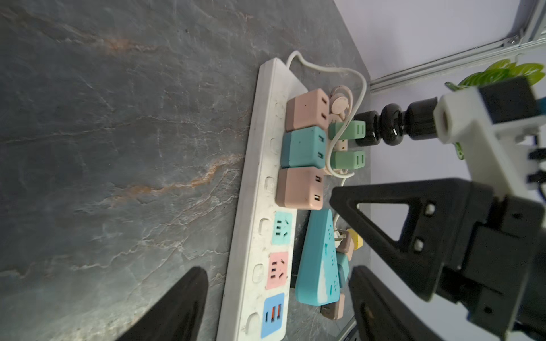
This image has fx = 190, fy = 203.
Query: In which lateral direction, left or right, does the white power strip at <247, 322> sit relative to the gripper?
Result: left
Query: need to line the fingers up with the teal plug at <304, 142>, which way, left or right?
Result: right
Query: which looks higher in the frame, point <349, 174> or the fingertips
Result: point <349, 174>
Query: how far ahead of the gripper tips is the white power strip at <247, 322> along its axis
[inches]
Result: 1.3 in
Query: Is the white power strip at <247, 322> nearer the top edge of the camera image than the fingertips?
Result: no
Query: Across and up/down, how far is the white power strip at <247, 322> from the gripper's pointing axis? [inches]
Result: left: 1.0 in, down: 4.3 in
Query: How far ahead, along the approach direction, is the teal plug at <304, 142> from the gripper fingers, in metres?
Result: 0.133 m
